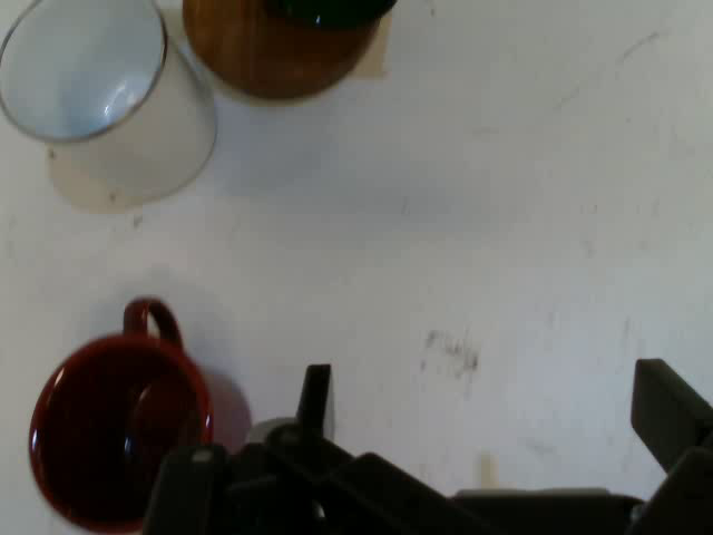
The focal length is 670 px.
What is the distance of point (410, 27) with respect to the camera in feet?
1.578

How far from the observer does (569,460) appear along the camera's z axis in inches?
15.26

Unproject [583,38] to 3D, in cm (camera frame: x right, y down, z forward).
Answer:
(15.1, -15.3, 45.6)

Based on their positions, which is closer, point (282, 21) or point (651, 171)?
point (651, 171)

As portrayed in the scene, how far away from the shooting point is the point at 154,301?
0.412 metres

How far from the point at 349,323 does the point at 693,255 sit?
0.695ft

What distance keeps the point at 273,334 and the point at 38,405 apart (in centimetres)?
14.0

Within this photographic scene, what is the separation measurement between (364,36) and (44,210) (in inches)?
10.31

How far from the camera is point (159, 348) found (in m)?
0.377

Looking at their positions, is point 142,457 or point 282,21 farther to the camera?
point 282,21

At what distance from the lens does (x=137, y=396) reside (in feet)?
1.414

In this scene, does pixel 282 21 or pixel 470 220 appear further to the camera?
pixel 282 21

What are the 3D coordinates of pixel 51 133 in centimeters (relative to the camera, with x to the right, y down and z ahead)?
(-19.7, -8.6, 43.9)

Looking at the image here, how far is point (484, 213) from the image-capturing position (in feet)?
1.429

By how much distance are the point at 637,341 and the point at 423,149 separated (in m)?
0.180

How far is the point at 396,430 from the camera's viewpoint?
1.340 ft

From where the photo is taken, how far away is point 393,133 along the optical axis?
1.514 ft

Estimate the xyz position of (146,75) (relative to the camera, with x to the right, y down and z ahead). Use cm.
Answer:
(-15.4, -14.0, 49.7)

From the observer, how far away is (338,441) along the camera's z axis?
411mm

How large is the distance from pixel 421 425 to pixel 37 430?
21.5cm

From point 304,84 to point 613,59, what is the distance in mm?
207
